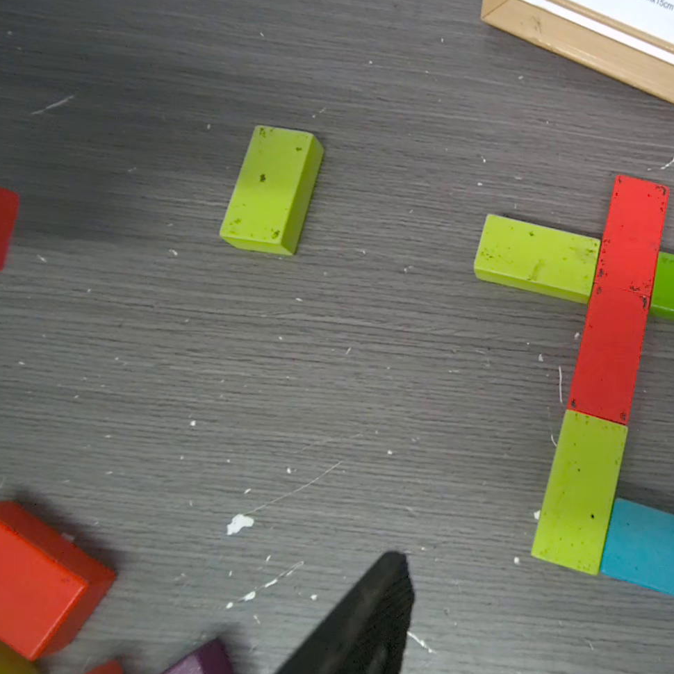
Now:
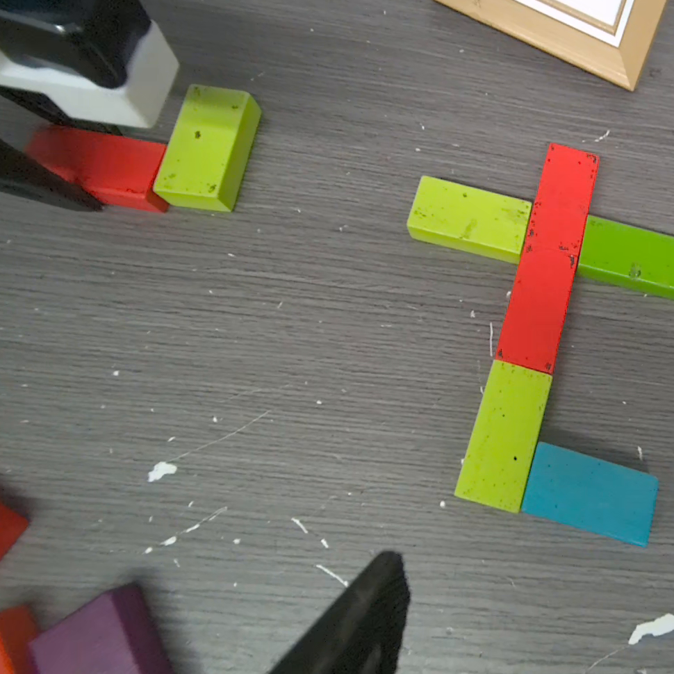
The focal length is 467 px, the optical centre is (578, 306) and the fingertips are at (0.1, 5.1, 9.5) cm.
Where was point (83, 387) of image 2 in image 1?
[163, 437]
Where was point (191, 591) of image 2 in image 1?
[271, 648]
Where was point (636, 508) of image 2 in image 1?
out of view
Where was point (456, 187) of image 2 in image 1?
[522, 225]
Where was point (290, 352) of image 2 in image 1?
[359, 400]
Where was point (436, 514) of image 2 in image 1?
[510, 571]
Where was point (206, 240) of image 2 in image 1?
[274, 284]
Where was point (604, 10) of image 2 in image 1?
[671, 30]
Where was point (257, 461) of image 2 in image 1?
[331, 513]
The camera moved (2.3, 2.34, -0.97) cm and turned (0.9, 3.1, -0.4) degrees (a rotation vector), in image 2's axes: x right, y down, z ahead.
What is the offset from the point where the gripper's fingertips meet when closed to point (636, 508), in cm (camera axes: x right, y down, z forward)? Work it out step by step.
In image 1: out of view, so can't triangulate
Estimated depth ≈ 20.7 cm
Right of the camera ≈ 2.6 cm
Down from the camera ≈ 8.4 cm
Offset = (right, down, depth) - fingertips = (2.6, 8.4, 20.7) - (0.1, 5.1, 9.5) = (2.5, 3.3, 11.2) cm
Is that point where the fingertips would close? no
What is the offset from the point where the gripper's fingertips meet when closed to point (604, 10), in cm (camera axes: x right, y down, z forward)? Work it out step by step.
In image 1: (671, 30)
Lens distortion: small
Corrected for the turn = (671, 30) rotated by (-0.9, -3.1, 0.4) degrees = (646, 43)
Shift in x = 646 - 604 = 42 px
Pixels from centre = 646 - 578 = 68 px
Depth = (focal length · move right - pixels from centre · move ahead) / shift = (467 · 2.3 - 68 · (-0.97)) / 42 = (1074.1 - (-65.96)) / 42 = 1140.06 / 42 = 27.1 cm
Right of the camera ≈ 1.5 cm
Down from the camera ≈ -16.1 cm
Offset = (right, down, depth) - fingertips = (1.5, -16.1, 27.1) - (0.1, 5.1, 9.5) = (1.4, -21.2, 17.6) cm
Is that point where the fingertips would close? no
